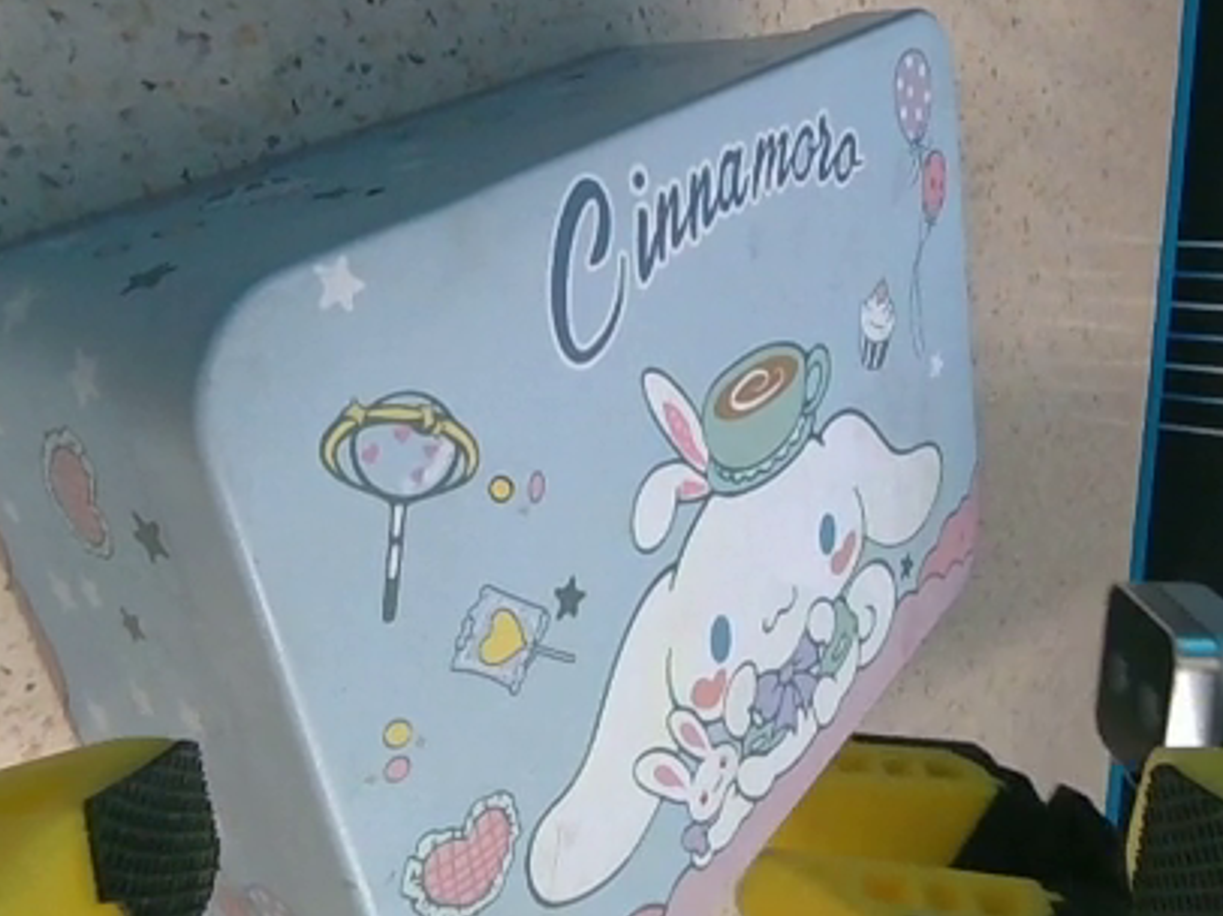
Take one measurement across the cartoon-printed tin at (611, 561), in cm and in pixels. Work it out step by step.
Actual size ≈ 18.1 cm
Endpoints: (83, 733), (974, 444)
Size in the image = √((974 - 83)² + (733 - 444)²) = 937 px
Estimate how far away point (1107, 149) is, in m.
0.56
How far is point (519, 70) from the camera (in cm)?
24.5
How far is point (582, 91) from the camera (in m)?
0.20
